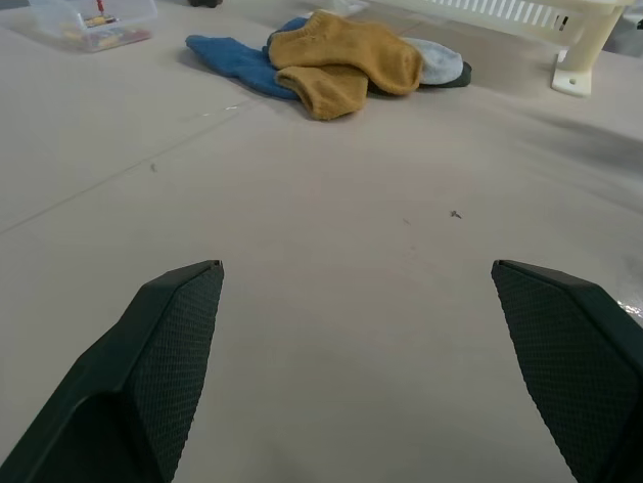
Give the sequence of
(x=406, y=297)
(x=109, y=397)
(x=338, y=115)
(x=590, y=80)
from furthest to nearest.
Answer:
1. (x=590, y=80)
2. (x=338, y=115)
3. (x=406, y=297)
4. (x=109, y=397)

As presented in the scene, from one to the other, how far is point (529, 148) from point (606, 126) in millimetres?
126

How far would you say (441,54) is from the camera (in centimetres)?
44.9

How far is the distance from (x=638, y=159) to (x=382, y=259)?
29.5 cm

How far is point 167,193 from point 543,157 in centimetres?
31.2

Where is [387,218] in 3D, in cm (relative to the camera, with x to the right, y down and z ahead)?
(4.4, -1.5, 26.8)

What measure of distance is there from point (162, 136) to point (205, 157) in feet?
0.160

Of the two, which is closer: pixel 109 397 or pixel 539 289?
pixel 109 397

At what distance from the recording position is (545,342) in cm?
7.9

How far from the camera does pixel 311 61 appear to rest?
0.401m

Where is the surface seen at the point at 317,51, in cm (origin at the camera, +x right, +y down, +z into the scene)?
(-0.4, -19.2, 40.5)

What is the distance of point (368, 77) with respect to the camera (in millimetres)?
403

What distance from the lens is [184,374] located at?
0.075 meters

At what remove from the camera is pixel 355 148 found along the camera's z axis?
0.332 meters

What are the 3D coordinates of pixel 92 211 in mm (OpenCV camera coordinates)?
(-143, -19, 248)

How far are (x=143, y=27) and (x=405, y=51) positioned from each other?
1.064ft

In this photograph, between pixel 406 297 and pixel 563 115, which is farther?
pixel 563 115

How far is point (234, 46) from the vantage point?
45.4 centimetres

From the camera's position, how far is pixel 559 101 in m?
0.451

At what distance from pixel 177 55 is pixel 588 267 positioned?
1.479 feet

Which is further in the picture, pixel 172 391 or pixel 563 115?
pixel 563 115

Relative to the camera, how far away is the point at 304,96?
375 mm

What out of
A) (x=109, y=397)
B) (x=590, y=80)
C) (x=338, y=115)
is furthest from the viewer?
(x=590, y=80)
